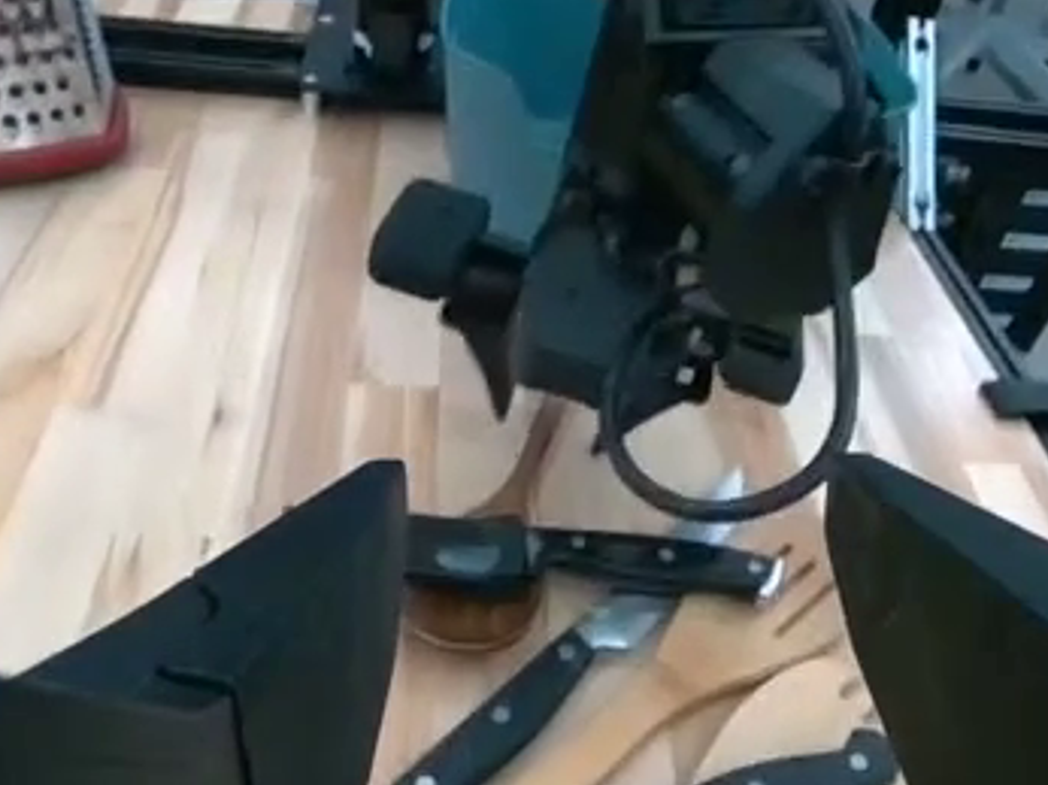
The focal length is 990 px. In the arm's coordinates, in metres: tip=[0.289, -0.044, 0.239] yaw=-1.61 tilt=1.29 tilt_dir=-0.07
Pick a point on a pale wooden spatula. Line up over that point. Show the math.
Pale wooden spatula: pixel (728, 644)
Going straight down, the gripper lands: below the image
Offset right in the image ≈ 0.094 m
Offset up in the image ≈ 0.169 m
Image right, in the arm's axes = (cos(yaw), sin(yaw)) = (cos(-1.61), sin(-1.61)) = (-0.039, -0.999)
Image up, in the arm's axes = (-sin(yaw), cos(yaw)) = (0.999, -0.039)
Move = offset right × image right + offset up × image up = 0.094 × (-0.039, -0.999) + 0.169 × (0.999, -0.039) = (0.165, -0.100) m
Target = tip + move = (0.289, -0.044) + (0.165, -0.100) = (0.454, -0.144) m
Length of the move = √(0.165² + (-0.100)²) = 0.193 m
Lined up before moving (within 0.02 m)? 0.193 ≥ 0.02, so no
